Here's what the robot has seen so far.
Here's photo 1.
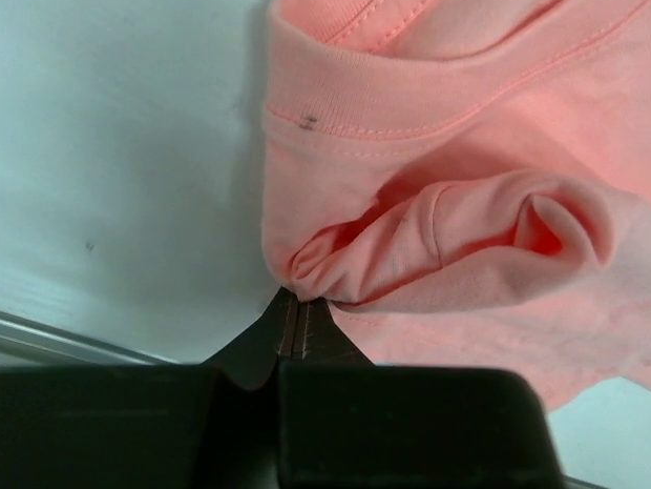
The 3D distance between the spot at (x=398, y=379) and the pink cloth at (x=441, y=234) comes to 4.1 in.
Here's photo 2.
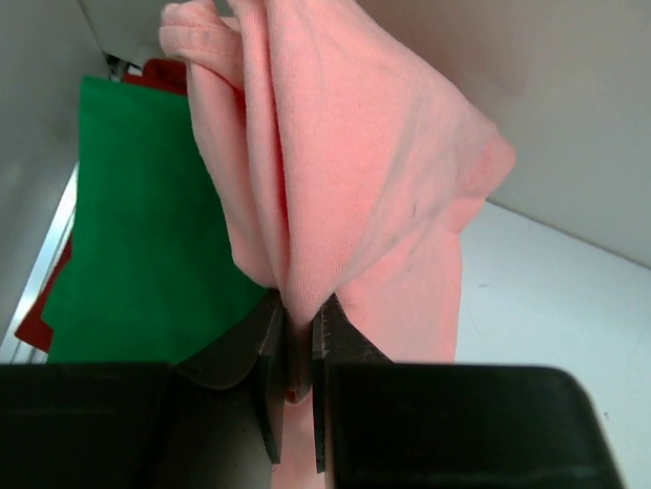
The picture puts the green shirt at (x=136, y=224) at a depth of 10.0 in.
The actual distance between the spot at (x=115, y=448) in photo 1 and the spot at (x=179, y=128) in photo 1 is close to 4.1 in.
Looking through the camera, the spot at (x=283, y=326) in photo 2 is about 4.3 in away.
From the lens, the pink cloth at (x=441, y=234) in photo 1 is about 5.2 in away.
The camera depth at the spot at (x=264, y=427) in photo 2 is 2.8 in.
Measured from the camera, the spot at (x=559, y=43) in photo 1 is 4.6 in away.
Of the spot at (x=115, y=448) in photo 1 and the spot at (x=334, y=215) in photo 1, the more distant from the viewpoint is the spot at (x=334, y=215) in photo 1.
